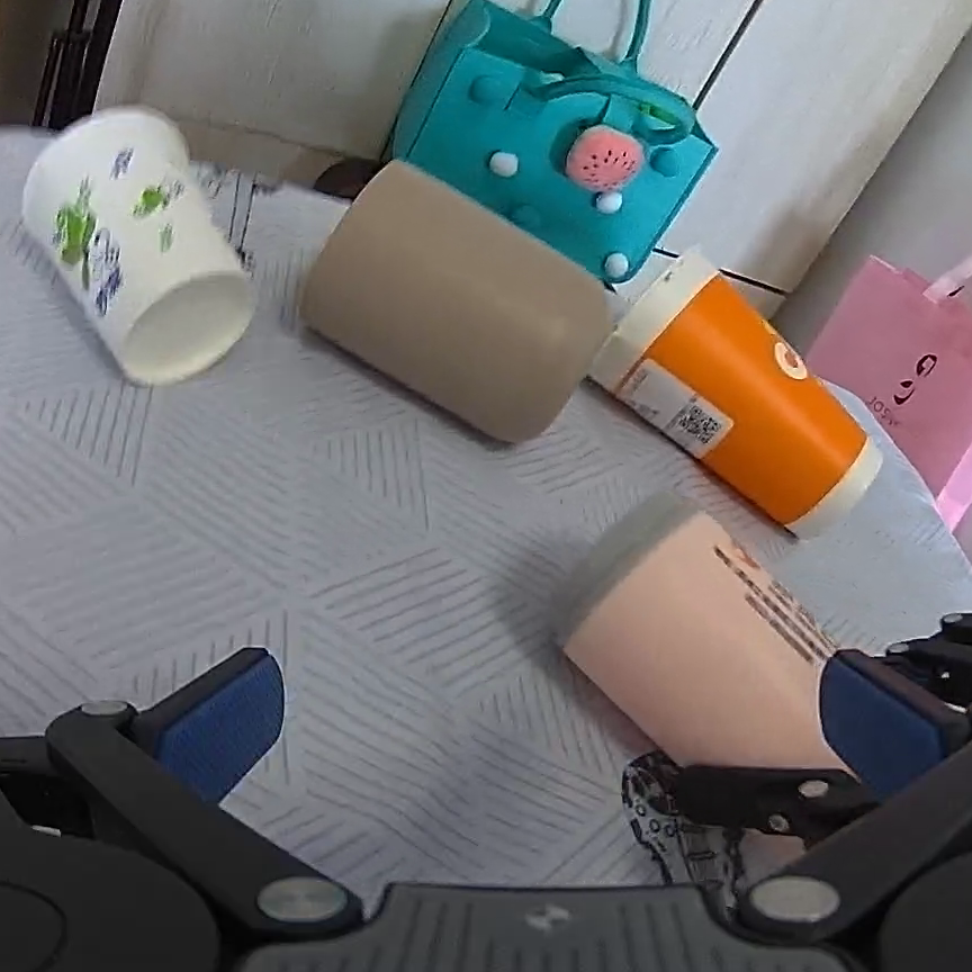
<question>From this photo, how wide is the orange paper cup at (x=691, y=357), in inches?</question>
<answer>2.7 inches</answer>
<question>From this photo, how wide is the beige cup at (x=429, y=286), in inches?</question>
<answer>2.8 inches</answer>
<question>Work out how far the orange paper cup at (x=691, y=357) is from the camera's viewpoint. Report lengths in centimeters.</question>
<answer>36.4 centimeters</answer>
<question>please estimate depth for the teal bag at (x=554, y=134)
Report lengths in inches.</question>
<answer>30.0 inches</answer>
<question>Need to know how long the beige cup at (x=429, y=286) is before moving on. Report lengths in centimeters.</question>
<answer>10.5 centimeters</answer>
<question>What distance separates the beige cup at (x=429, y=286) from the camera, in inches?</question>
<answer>11.5 inches</answer>
